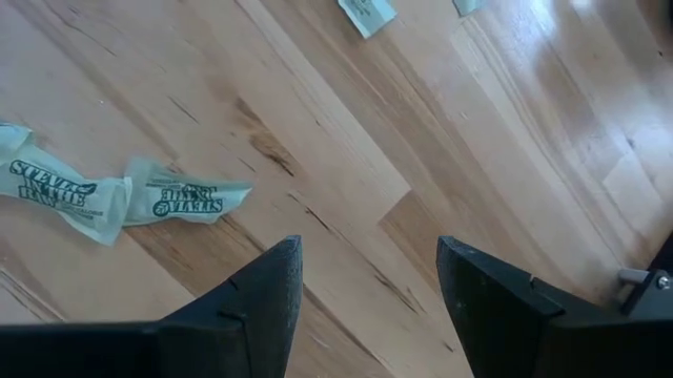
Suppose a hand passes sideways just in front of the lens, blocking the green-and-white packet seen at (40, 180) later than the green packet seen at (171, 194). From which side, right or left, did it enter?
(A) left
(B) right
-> B
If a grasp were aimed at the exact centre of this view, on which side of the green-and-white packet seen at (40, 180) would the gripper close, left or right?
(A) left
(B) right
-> B
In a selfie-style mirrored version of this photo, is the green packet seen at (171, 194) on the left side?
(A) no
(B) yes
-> A
